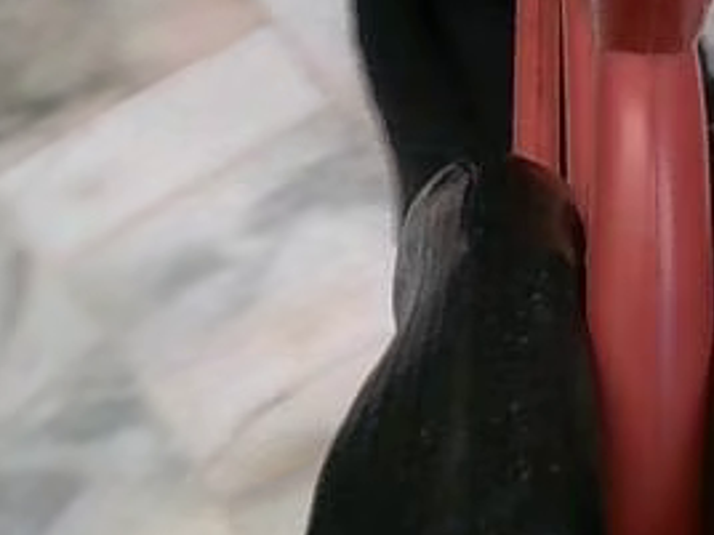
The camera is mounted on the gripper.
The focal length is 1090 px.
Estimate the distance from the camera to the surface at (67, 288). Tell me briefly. Depth: 1.004m.
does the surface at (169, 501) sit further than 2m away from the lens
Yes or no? No
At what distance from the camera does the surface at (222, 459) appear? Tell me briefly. It's about 0.921m away.
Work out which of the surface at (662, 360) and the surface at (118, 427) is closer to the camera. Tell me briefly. Should be the surface at (662, 360).
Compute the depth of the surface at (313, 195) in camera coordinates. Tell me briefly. Depth: 0.953m.
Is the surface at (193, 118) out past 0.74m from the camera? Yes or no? Yes
